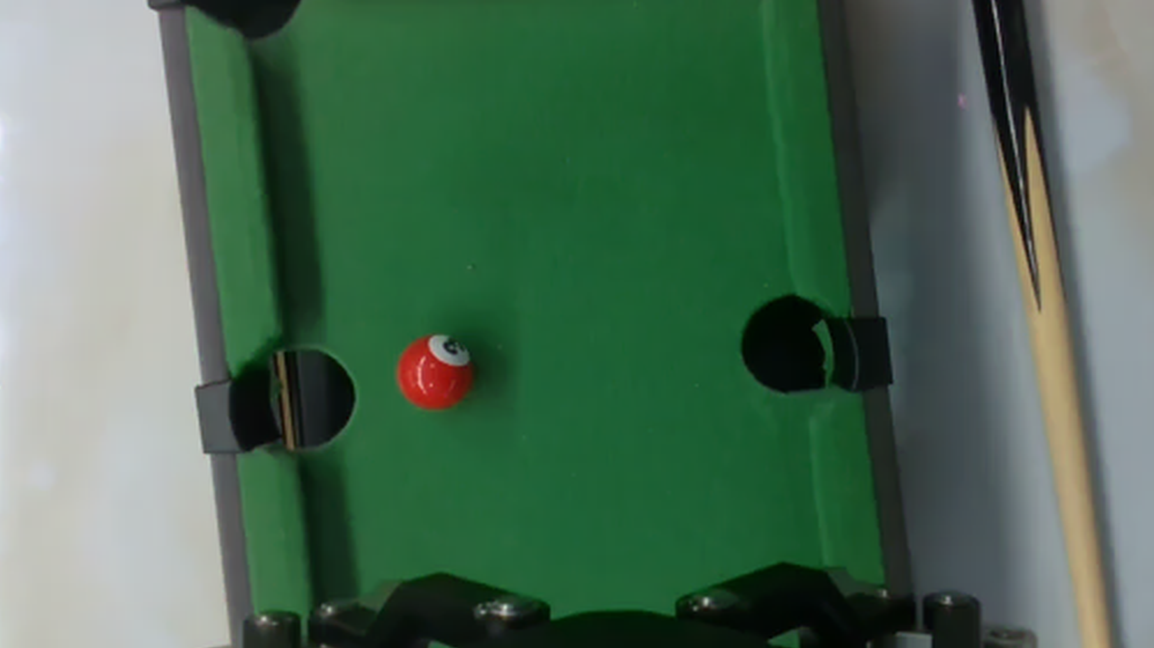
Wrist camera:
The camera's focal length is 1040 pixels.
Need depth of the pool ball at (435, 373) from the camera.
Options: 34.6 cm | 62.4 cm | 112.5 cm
34.6 cm
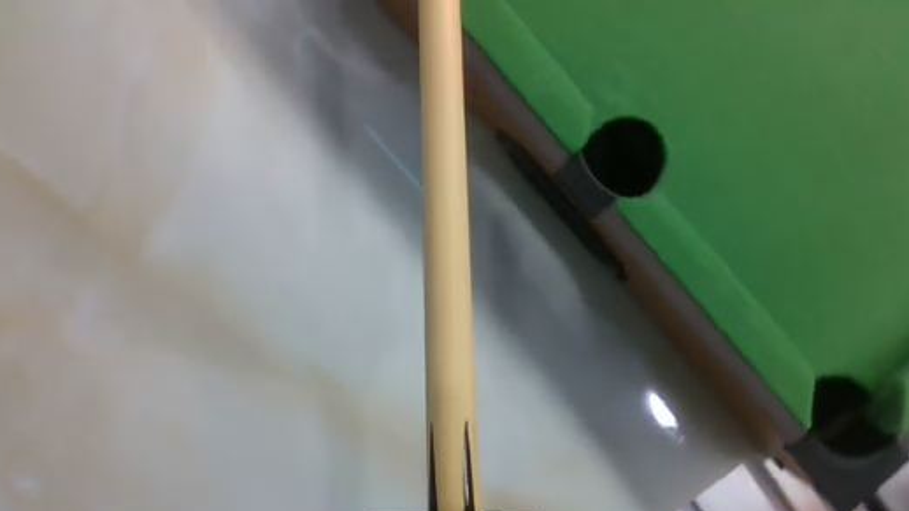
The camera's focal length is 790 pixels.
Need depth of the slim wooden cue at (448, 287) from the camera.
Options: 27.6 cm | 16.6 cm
16.6 cm
